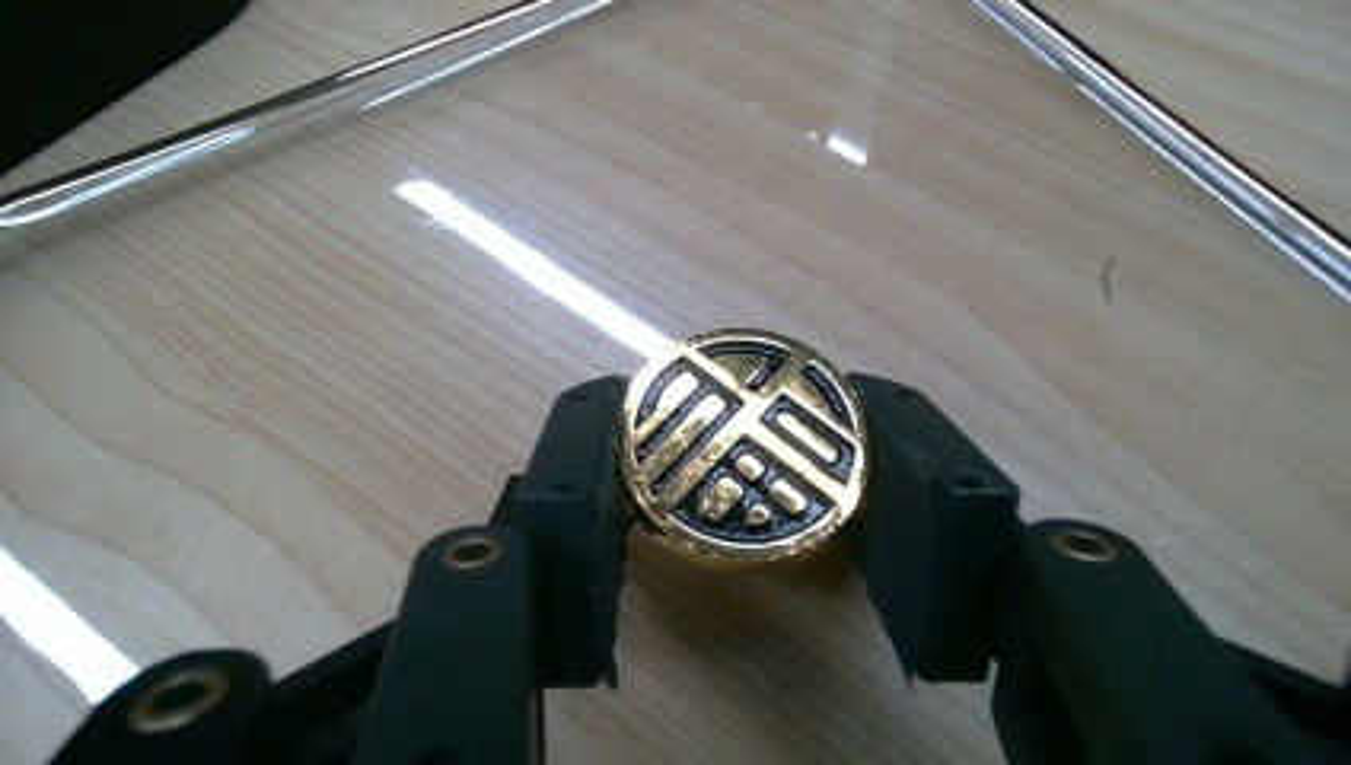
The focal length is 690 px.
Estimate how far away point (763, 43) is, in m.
0.17
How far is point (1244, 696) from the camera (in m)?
0.05
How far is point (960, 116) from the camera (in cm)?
15.6
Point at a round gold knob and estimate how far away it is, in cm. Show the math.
Location: (744, 441)
Edges: (744, 329), (744, 562)
Span in the image = 562 − 329 = 233 px
Real span ≈ 3.1 cm
Distance = focal length × real span / span in the image = 690 × 3.1 / 233 = 9.2 cm
